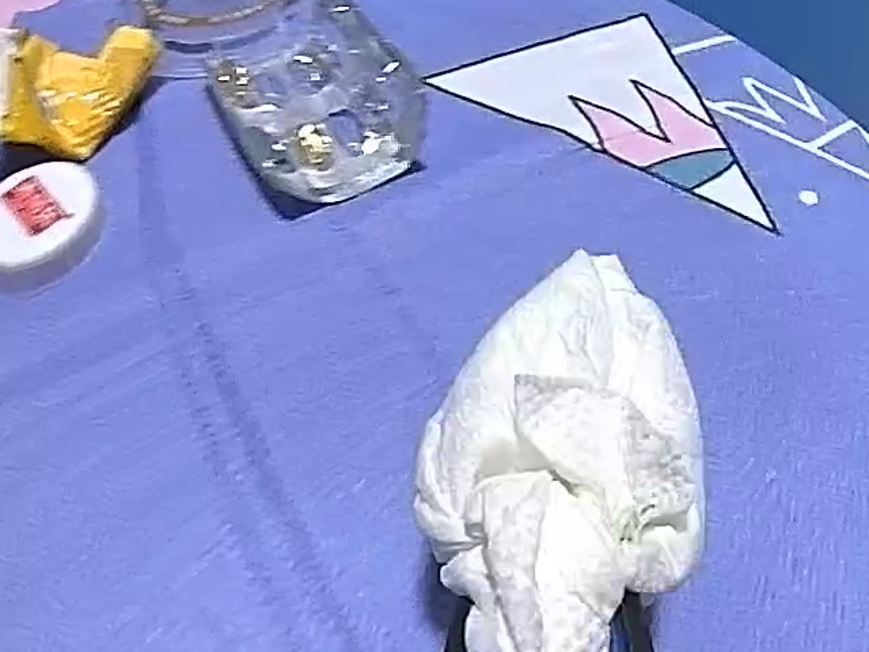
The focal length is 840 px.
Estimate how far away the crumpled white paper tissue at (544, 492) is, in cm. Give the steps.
True span ≈ 4.6 cm
Endpoints: (427, 426), (689, 575)
Span in pixels = √((689 − 427)² + (575 − 426)²) = 301 px
Distance = focal length × true span / span in pixels = 840 × 4.6 / 301 = 12.8 cm
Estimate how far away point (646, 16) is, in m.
0.281
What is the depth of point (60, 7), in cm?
25.6
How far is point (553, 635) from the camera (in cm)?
10.6
